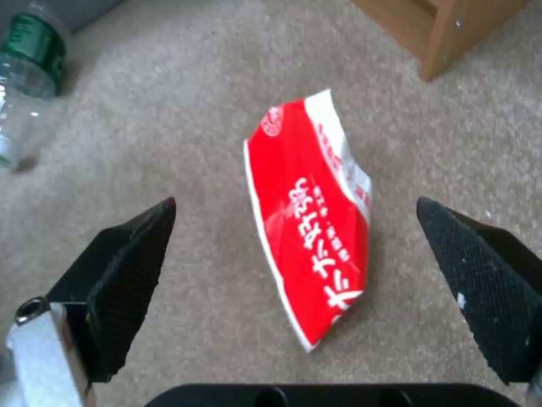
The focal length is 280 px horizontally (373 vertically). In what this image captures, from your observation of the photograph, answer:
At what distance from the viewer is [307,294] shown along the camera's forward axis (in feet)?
0.67

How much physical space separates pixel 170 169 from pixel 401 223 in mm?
239

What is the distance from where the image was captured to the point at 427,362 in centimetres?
20.1

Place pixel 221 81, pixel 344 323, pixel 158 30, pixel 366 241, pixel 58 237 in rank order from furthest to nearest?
pixel 158 30 → pixel 221 81 → pixel 58 237 → pixel 344 323 → pixel 366 241

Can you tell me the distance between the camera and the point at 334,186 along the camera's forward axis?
18.8 cm

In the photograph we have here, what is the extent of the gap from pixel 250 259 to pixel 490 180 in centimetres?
22.5

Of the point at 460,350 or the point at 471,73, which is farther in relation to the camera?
the point at 471,73

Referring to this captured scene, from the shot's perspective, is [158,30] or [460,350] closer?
[460,350]

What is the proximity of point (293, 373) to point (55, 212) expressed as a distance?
0.29 metres

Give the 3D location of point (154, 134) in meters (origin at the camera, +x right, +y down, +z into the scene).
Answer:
(-0.140, -0.061, 0.328)

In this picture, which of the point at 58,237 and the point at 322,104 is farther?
the point at 58,237

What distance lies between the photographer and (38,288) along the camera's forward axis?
0.883 feet

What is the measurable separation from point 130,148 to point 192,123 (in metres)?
0.08

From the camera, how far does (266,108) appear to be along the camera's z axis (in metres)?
0.32

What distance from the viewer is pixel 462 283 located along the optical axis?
90mm

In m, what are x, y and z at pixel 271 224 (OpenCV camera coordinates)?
(0.000, 0.014, 0.234)

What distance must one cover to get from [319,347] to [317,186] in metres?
0.10

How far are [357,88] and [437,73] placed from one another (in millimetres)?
88

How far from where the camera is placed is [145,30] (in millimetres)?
412

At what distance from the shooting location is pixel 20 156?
1.103 feet

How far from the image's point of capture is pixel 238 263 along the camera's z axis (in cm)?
25.2

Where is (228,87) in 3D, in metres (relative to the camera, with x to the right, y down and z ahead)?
(-0.054, -0.107, 0.341)

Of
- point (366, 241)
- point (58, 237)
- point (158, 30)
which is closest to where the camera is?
point (366, 241)
